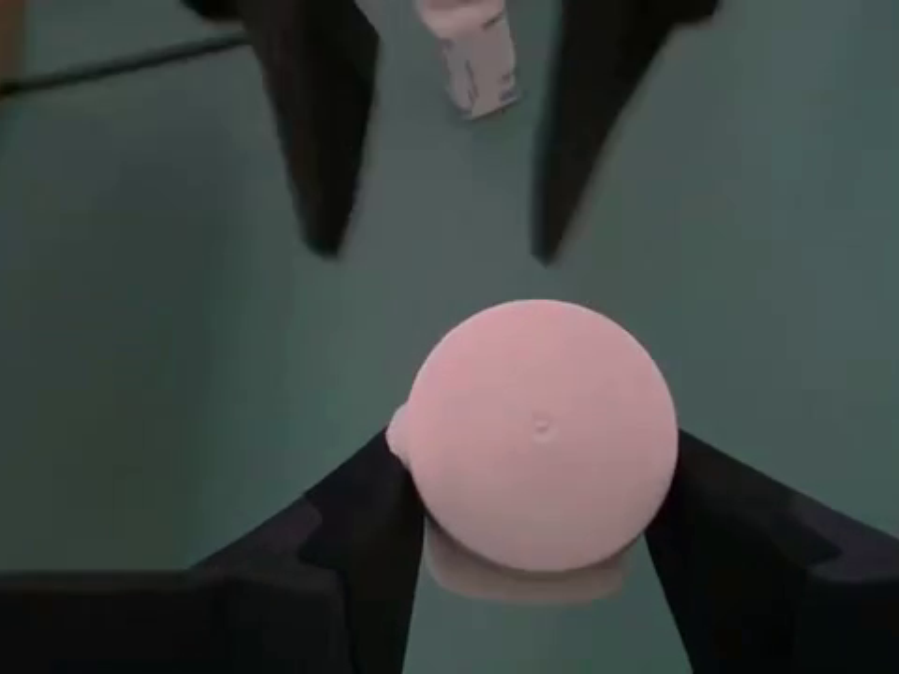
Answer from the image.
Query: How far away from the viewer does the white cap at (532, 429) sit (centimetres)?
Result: 8.8
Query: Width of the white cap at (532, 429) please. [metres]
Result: 0.039
